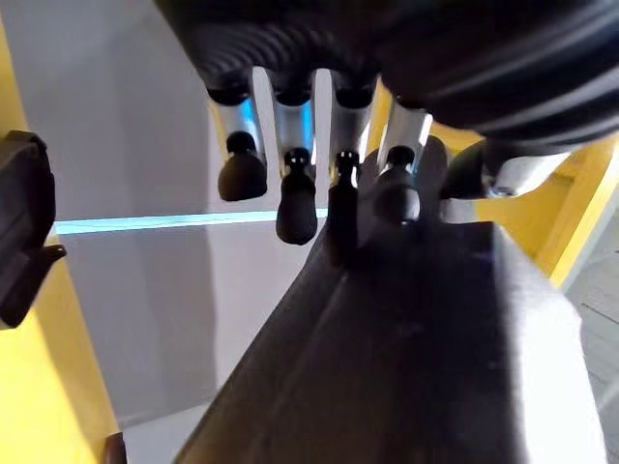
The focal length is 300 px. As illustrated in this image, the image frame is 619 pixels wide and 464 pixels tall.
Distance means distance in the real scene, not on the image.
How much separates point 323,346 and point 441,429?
3.1 centimetres

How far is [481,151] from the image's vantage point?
0.305ft

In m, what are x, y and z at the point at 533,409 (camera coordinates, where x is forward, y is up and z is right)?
(0.071, -0.038, 0.051)

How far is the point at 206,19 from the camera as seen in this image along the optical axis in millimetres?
55

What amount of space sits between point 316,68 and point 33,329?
19.86 inches

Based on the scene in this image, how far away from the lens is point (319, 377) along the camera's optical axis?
0.197ft

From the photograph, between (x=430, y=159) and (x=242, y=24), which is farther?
(x=430, y=159)

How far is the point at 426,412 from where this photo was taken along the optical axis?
0.163ft

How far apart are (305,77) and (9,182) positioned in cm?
37.4

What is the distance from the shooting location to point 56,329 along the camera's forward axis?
46.2 centimetres

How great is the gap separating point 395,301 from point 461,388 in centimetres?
2.1

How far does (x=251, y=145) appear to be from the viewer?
0.128 m

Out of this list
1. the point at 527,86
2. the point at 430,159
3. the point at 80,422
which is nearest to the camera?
the point at 527,86

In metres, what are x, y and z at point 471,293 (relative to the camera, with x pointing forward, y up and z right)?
(0.065, -0.010, 0.033)

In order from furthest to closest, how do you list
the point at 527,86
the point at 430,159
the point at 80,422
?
the point at 80,422 > the point at 430,159 > the point at 527,86

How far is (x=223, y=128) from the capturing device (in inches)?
4.85

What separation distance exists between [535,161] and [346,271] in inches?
2.07

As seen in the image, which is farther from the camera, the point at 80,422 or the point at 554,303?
the point at 80,422

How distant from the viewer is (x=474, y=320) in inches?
2.37

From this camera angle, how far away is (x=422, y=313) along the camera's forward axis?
63 millimetres

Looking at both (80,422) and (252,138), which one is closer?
(252,138)

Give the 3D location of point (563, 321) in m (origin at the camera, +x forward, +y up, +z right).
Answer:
(0.065, -0.015, 0.053)

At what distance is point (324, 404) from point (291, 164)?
7.6cm
